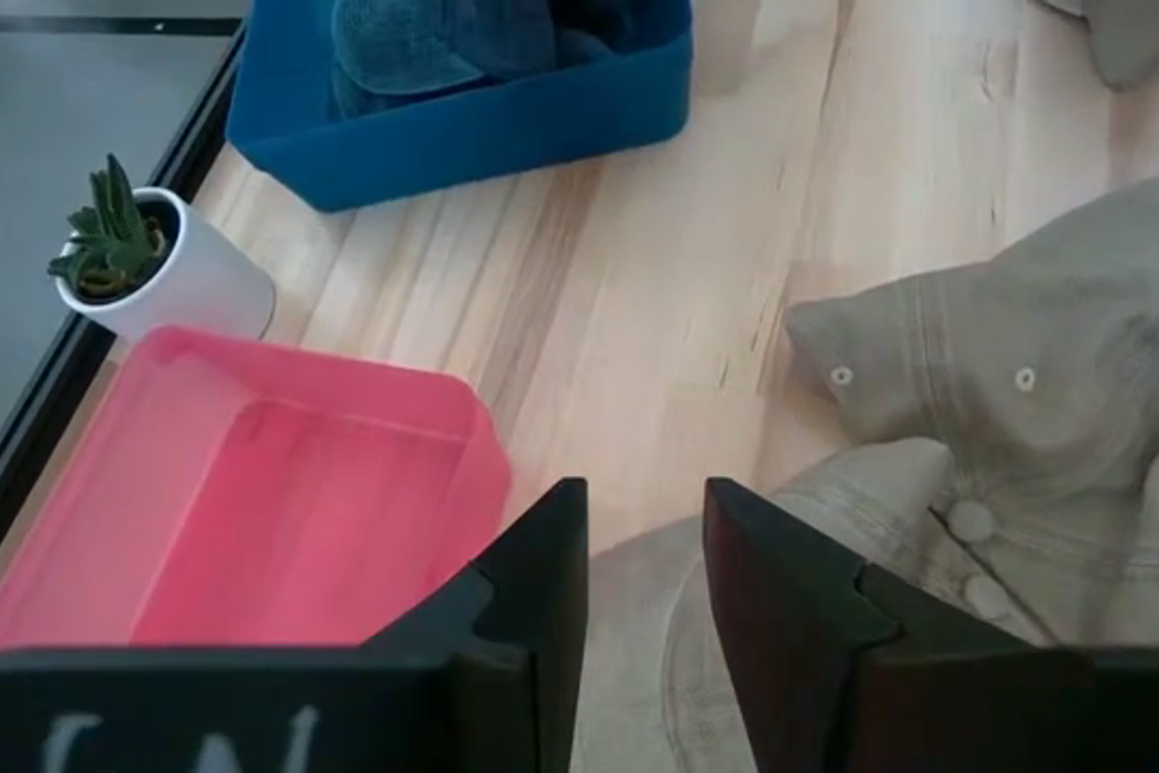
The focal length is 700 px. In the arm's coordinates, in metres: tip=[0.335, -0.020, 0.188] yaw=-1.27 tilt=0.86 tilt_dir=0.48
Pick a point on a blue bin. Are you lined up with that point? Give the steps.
Blue bin: at (595, 108)
Where the gripper would land if lowered vertically: (711, 667)
Gap right in the picture ≈ -0.035 m
Gap up in the picture ≈ 0.267 m
Picture right, in the arm's axes = (cos(yaw), sin(yaw)) = (cos(-1.27), sin(-1.27)) = (0.296, -0.955)
Picture up, in the arm's axes = (-sin(yaw), cos(yaw)) = (0.955, 0.296)
Move = gap right × picture right + gap up × picture up = -0.035 × (0.296, -0.955) + 0.267 × (0.955, 0.296) = (0.245, 0.112) m
New position = tip + move = (0.335, -0.020) + (0.245, 0.112) = (0.580, 0.092) m
Distance to move = √(0.245² + 0.112²) = 0.269 m
Lined up (within 0.02 m)? 0.269 ≥ 0.02, so no
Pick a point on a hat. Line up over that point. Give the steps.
Hat: at (1063, 357)
Where the gripper would land if lowered vertically: (711, 667)
Gap right in the picture ≈ 0.131 m
Gap up in the picture ≈ 0.089 m
Picture right, in the arm's axes = (cos(yaw), sin(yaw)) = (cos(-1.27), sin(-1.27)) = (0.296, -0.955)
Picture up, in the arm's axes = (-sin(yaw), cos(yaw)) = (0.955, 0.296)
Move = gap right × picture right + gap up × picture up = 0.131 × (0.296, -0.955) + 0.089 × (0.955, 0.296) = (0.124, -0.099) m
New position = tip + move = (0.335, -0.020) + (0.124, -0.099) = (0.459, -0.119) m
Distance to move = √(0.124² + (-0.099)²) = 0.159 m
Lined up already (within 0.02 m)? 0.159 ≥ 0.02, so no
